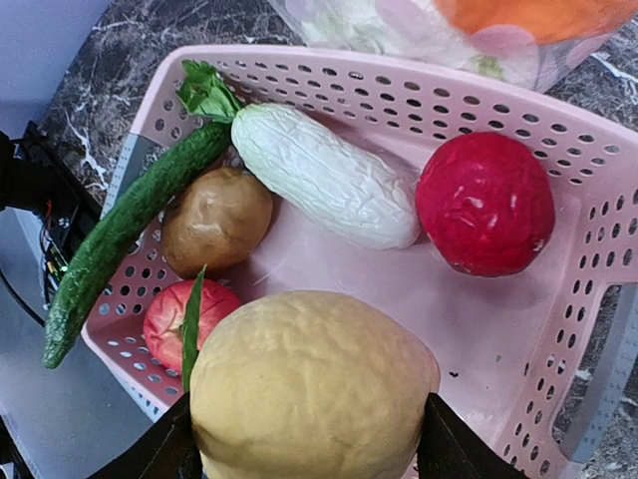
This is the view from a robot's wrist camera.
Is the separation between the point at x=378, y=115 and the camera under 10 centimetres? nope
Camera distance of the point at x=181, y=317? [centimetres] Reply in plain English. Looking through the camera, the point at x=181, y=317 is about 18.7 centimetres away.
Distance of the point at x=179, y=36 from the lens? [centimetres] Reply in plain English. The camera sees the point at x=179, y=36 at a depth of 31.4 centimetres.
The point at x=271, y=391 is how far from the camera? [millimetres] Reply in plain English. The point at x=271, y=391 lies at roughly 71 millimetres from the camera.
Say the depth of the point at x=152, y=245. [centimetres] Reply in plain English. The depth of the point at x=152, y=245 is 23.2 centimetres.
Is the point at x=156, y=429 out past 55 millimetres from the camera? yep
